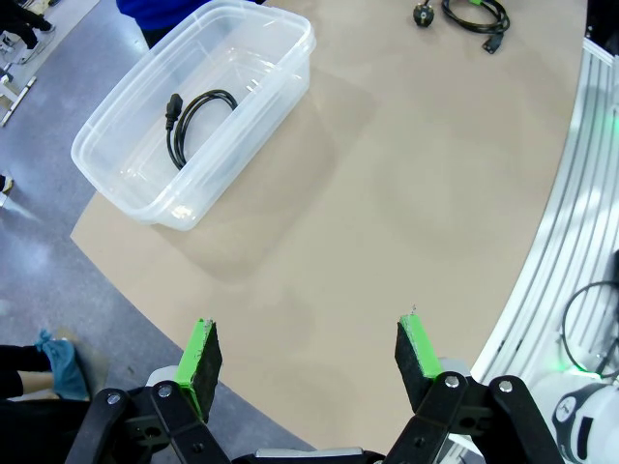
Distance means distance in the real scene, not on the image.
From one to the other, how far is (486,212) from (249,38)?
0.433 meters

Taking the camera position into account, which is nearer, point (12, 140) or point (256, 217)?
point (256, 217)

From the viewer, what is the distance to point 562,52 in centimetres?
46.6

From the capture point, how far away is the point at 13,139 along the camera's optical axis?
1974mm

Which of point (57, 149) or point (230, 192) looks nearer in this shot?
point (230, 192)

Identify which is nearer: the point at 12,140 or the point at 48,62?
the point at 12,140

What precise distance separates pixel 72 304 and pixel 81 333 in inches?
6.55

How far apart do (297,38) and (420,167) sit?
0.789 feet

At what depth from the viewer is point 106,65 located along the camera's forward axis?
196.0 centimetres

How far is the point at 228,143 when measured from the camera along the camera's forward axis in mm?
383

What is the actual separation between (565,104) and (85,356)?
1930 mm

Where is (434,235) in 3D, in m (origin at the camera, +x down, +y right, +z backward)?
(-0.004, 0.155, -0.413)

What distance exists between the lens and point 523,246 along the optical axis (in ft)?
1.287

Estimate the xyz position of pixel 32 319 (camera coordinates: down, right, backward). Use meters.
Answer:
(0.453, -1.545, -1.490)

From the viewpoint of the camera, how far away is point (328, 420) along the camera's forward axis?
0.371 m

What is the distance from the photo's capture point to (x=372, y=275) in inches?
16.17

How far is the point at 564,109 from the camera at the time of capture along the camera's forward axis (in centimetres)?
43.5
